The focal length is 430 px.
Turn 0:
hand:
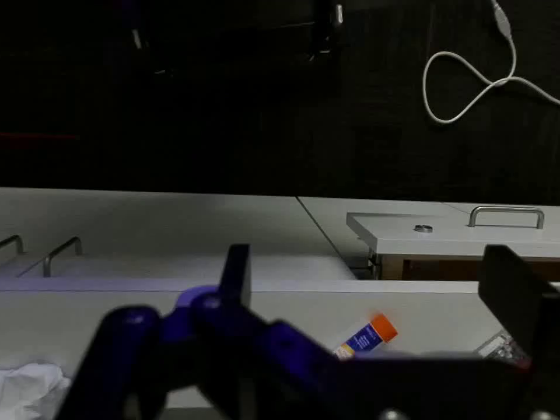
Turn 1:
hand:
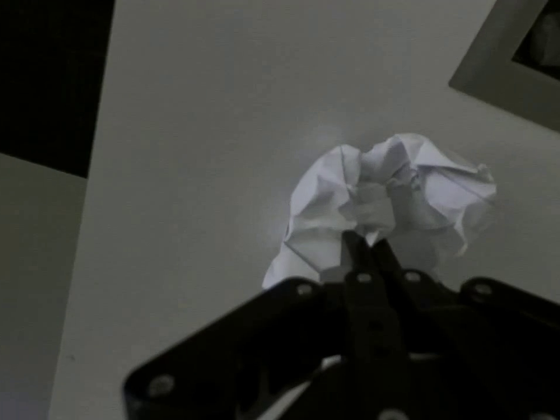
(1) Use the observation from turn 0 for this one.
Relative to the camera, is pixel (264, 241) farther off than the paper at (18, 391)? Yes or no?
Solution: Yes
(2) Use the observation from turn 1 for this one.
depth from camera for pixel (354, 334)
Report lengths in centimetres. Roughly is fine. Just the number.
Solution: 9
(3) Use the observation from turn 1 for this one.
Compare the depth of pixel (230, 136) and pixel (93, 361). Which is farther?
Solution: pixel (93, 361)
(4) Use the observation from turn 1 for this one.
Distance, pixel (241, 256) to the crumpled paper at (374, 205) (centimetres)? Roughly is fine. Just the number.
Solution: 8
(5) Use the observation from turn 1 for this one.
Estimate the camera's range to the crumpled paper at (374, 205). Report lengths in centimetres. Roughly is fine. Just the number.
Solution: 17
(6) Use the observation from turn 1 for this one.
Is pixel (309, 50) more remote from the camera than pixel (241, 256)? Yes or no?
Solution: No
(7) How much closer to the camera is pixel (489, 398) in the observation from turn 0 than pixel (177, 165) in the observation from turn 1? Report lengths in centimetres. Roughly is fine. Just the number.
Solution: 10
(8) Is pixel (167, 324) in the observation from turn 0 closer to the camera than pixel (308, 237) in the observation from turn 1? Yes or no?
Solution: Yes
